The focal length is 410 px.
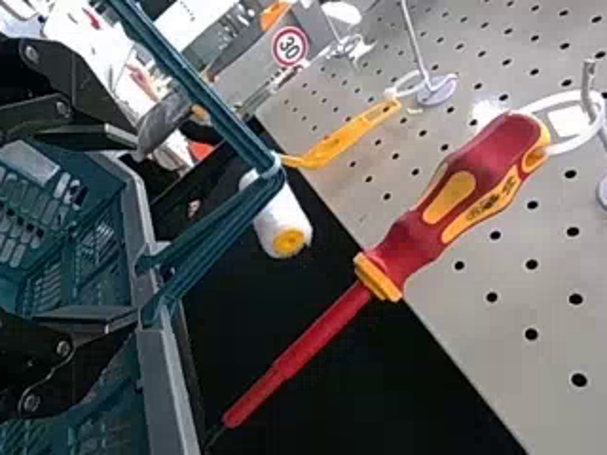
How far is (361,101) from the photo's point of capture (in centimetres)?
41.2

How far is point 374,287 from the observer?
0.562ft

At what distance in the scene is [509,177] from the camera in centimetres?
16.5

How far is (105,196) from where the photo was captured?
0.360 metres

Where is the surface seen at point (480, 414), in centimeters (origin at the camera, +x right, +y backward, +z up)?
(9.7, -22.2, -10.2)

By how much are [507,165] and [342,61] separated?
0.355 metres

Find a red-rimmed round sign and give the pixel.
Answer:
(291, 48)

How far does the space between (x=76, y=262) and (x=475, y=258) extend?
304 mm

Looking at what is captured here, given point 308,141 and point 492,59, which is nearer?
point 492,59

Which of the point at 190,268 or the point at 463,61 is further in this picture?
the point at 463,61

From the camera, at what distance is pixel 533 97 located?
0.294 meters

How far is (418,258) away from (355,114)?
264 mm

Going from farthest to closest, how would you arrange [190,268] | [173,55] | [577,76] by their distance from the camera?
[577,76], [190,268], [173,55]

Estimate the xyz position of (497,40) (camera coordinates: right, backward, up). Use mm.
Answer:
(167, -348, 161)

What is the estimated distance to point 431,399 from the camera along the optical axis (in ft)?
0.801

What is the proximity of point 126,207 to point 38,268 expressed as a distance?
10.5cm

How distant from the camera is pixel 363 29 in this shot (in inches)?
19.22

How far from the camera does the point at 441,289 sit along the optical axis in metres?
0.255
